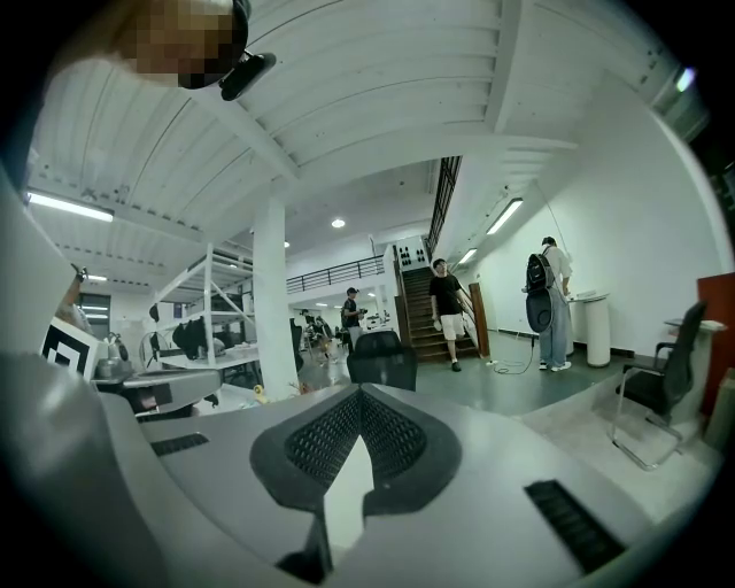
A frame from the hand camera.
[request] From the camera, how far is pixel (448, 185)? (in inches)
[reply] It's about 107.8 inches away.
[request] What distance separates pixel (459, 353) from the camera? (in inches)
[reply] About 105.1 inches from the camera.
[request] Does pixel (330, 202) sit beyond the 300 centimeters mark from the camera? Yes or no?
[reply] Yes
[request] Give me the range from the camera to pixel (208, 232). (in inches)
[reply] Depth: 73.1 inches.
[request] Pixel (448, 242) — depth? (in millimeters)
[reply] 3683 millimeters.
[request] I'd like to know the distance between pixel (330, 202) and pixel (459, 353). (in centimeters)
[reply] About 570.2 centimeters.
